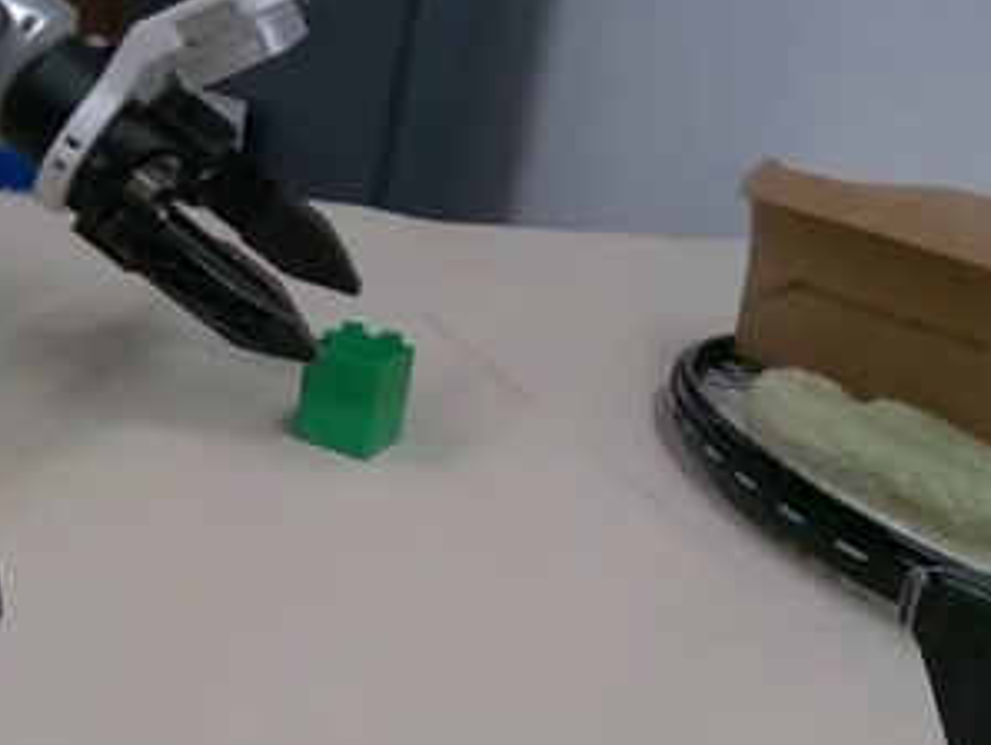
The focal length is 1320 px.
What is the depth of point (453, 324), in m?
0.63
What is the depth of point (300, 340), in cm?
46.0
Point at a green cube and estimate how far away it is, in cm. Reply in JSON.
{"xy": [357, 390], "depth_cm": 45.0}
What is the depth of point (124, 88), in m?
0.43
